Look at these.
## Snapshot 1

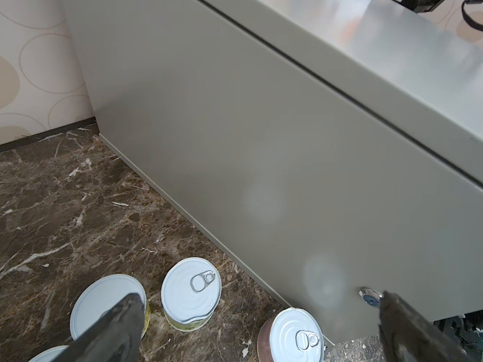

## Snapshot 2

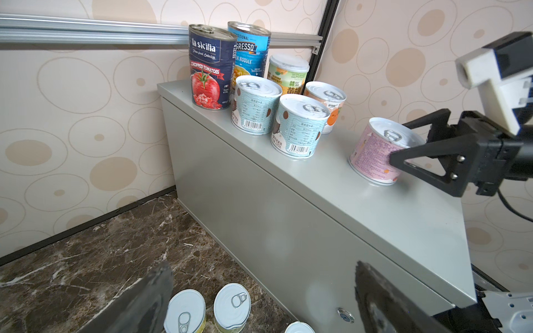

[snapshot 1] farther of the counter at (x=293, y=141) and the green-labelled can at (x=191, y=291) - The green-labelled can
